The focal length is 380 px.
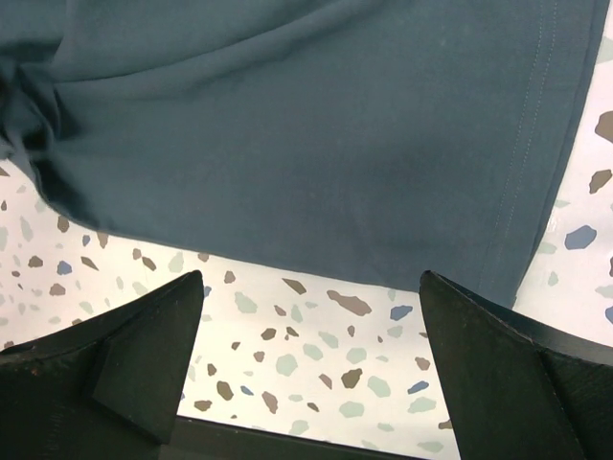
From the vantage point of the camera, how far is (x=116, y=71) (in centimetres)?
25.1

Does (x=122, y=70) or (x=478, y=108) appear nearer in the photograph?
(x=478, y=108)

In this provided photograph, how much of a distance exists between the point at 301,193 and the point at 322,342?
108mm

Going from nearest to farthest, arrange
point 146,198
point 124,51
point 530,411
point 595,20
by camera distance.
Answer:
1. point 530,411
2. point 595,20
3. point 124,51
4. point 146,198

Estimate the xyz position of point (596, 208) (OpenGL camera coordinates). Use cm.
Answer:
(14.8, 1.4, -19.6)

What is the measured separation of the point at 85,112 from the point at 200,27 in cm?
11.1

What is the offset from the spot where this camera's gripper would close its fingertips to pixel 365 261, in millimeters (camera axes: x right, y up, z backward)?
(34, 2, -92)

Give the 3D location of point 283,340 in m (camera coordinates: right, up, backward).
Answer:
(-0.023, -0.077, -0.278)

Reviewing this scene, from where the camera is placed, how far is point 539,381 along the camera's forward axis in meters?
0.070

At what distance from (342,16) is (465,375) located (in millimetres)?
188

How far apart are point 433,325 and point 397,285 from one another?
0.108 m

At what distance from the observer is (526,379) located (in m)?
0.075

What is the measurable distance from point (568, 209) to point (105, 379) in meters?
0.221

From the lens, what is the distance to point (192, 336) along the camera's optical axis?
0.447 feet

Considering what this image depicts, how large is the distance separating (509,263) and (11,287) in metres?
0.420

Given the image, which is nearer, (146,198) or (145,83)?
(145,83)

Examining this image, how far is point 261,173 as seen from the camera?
0.244 m

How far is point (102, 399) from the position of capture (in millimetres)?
78

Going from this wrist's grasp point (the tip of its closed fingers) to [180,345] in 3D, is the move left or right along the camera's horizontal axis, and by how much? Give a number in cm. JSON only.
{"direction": "left", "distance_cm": 4.3}

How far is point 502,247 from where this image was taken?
0.215 metres

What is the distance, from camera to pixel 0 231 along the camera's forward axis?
33.1cm

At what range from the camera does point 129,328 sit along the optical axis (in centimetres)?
9.0

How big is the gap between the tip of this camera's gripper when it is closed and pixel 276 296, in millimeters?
124

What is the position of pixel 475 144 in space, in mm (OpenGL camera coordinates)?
(88, 50, -203)

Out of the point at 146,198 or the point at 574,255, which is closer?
the point at 574,255

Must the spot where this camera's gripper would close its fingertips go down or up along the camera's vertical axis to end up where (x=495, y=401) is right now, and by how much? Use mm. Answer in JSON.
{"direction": "down", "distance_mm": 21}

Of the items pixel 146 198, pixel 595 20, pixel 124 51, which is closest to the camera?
pixel 595 20
